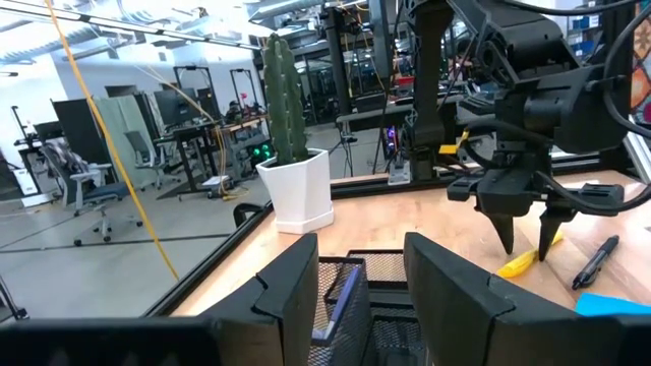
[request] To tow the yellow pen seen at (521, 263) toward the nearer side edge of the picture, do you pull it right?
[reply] yes
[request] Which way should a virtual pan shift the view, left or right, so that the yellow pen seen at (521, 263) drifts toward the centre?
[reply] right
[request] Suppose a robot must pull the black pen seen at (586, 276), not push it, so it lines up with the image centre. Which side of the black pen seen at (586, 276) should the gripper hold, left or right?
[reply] left
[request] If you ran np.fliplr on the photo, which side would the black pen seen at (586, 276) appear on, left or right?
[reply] left
